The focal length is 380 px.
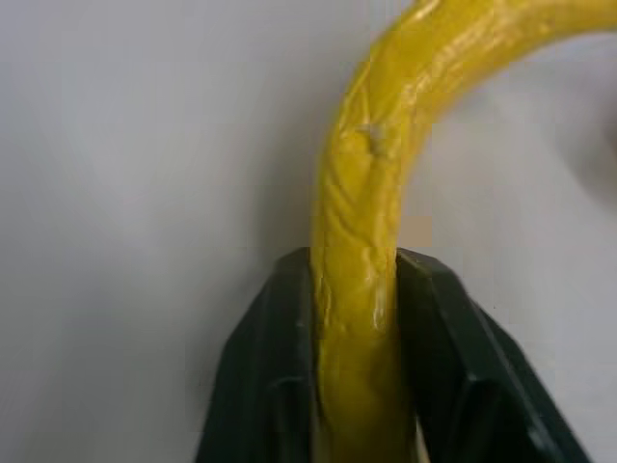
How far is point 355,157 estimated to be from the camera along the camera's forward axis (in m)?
0.074

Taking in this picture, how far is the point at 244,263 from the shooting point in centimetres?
10.4

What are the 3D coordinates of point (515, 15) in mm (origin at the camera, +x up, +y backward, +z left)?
(44, -77, -42)

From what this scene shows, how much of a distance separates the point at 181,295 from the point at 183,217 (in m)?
0.022

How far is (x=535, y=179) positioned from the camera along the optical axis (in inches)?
4.62

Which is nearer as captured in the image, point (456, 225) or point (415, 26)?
point (415, 26)

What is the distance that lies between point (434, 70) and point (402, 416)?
2.65 inches

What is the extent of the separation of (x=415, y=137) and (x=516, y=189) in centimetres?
5.7

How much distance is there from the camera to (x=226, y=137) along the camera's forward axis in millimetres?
114

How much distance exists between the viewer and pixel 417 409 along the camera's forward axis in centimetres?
6.8

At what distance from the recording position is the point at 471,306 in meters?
0.065

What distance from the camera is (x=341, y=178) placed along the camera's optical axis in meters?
0.074

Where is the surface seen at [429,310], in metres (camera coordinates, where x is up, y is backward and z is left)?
(-0.014, -0.066, -0.021)

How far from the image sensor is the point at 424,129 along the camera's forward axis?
7.9 cm

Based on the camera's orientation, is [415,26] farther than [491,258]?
No

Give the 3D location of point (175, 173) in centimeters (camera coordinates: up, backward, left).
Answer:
(1.7, -11.0, 3.8)

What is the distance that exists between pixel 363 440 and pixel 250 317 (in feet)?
0.104

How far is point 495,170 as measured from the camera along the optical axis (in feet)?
0.380

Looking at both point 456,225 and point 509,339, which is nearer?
point 509,339
